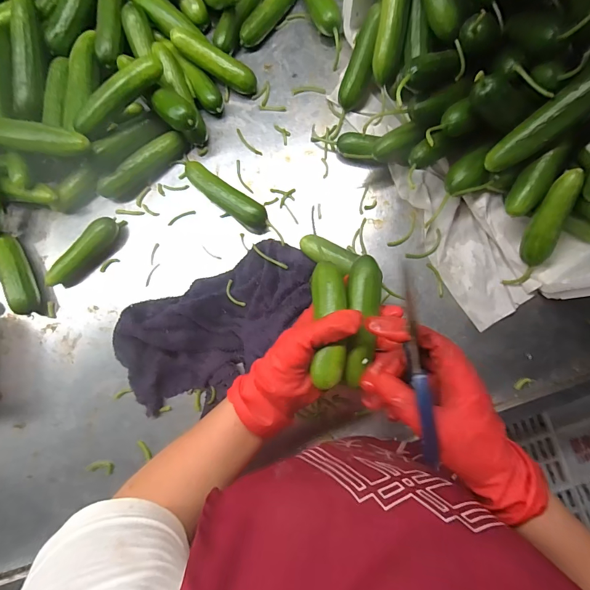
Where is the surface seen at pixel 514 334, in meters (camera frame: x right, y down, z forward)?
(0.266, 0.047, 0.423)

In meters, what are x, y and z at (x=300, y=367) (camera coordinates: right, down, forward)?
(0.005, 0.067, 0.323)

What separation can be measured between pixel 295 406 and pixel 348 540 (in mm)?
144

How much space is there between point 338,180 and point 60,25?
15.39 inches

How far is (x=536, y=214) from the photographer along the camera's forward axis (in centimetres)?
37.3

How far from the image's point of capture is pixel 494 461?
25.0cm

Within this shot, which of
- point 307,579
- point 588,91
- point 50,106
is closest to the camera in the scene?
point 307,579

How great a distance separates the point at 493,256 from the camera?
0.429 metres

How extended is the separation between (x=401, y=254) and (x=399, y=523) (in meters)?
0.312

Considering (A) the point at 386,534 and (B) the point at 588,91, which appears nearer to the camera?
(A) the point at 386,534

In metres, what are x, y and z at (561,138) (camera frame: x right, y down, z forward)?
(0.264, -0.154, 0.345)

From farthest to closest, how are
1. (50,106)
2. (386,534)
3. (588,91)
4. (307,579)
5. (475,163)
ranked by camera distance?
(50,106) → (475,163) → (588,91) → (386,534) → (307,579)

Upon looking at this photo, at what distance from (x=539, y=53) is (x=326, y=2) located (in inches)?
10.94

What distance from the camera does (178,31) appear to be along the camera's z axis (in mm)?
433

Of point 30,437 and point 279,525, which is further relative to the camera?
point 30,437

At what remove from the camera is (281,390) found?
1.063 feet

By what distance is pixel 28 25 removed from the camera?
42.0 centimetres

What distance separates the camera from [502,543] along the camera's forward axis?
212mm

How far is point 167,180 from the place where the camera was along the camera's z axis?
47.3cm

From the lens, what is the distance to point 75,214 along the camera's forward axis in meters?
0.485

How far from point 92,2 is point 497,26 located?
48.1 centimetres

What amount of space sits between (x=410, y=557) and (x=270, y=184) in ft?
1.343

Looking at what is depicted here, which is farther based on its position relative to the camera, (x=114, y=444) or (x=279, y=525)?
(x=114, y=444)
